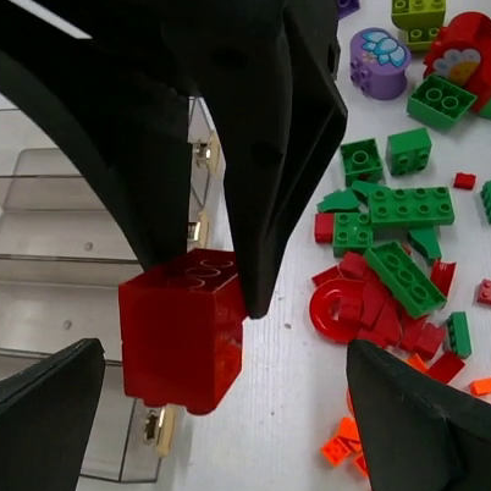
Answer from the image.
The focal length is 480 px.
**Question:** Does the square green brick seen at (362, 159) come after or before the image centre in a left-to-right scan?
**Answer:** after

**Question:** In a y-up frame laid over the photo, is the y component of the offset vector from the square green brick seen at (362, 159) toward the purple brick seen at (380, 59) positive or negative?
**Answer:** positive

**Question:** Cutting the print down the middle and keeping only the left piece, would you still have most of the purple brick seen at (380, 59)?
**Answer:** no

